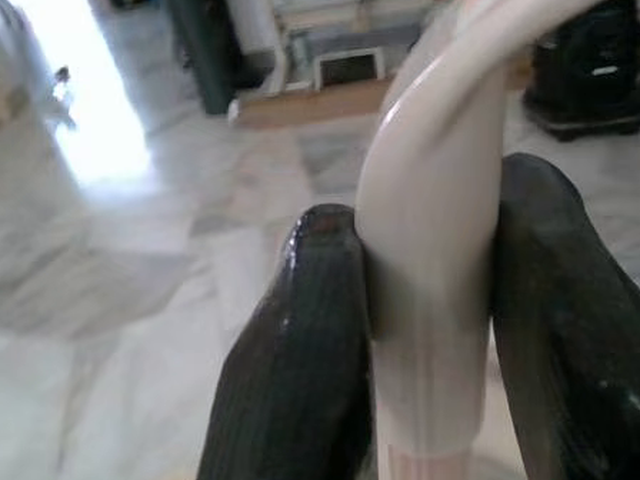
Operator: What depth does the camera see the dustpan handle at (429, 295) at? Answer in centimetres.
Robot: Somewhere near 8.1 centimetres.
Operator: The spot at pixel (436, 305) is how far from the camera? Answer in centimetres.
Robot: I'd say 8.3 centimetres.
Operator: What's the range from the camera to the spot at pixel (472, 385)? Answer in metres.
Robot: That's 0.102 metres.
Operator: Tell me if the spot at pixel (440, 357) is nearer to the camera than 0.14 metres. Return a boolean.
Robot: true
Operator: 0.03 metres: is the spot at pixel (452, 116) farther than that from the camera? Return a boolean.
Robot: true
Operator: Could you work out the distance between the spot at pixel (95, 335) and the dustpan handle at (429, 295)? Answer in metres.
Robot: Straight line: 1.308 metres.
